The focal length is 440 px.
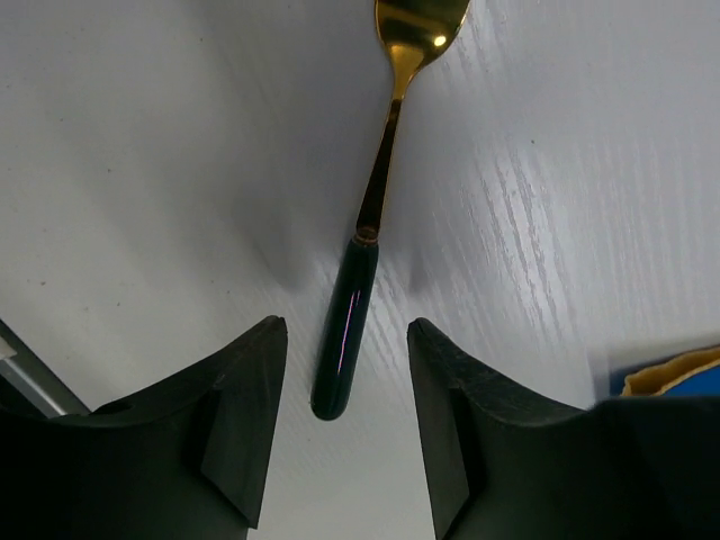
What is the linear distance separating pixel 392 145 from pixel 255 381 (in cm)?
7.7

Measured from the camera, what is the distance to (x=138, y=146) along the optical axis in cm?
13.6

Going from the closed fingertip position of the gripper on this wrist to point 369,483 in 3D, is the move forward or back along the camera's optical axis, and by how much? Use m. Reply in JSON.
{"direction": "forward", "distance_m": 0.062}

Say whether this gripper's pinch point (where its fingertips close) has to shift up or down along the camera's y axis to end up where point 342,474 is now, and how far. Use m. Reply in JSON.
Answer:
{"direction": "down", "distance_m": 0.078}

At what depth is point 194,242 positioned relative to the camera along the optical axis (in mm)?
151

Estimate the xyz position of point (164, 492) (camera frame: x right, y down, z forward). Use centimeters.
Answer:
(-2.9, 3.1, 6.3)

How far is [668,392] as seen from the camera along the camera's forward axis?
0.162m

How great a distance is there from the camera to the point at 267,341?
122 millimetres

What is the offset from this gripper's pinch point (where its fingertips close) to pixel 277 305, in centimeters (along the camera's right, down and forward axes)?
(-2.6, -0.5, 1.3)

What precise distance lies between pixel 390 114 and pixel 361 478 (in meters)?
0.167

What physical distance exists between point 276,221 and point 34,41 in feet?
0.271

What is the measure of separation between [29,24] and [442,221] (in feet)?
0.427

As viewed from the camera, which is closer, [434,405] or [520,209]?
[434,405]

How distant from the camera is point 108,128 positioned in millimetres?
133

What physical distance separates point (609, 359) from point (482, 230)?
7.6cm

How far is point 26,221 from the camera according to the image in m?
0.151

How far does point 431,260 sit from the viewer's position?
0.150 meters

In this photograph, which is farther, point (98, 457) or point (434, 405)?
point (434, 405)

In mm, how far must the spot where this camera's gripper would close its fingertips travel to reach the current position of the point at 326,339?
17

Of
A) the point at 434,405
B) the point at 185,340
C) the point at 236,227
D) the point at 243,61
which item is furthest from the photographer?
the point at 185,340

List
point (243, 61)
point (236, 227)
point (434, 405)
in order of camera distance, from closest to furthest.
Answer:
1. point (434, 405)
2. point (243, 61)
3. point (236, 227)

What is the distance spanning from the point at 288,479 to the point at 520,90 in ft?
0.637

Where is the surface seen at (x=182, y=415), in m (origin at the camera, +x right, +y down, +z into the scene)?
(-0.028, 0.022, 0.069)

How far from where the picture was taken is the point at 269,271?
15.6 cm

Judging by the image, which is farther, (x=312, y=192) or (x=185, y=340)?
(x=185, y=340)

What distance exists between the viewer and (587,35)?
115mm

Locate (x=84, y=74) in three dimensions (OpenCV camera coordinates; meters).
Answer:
(-0.081, -0.058, 0.126)
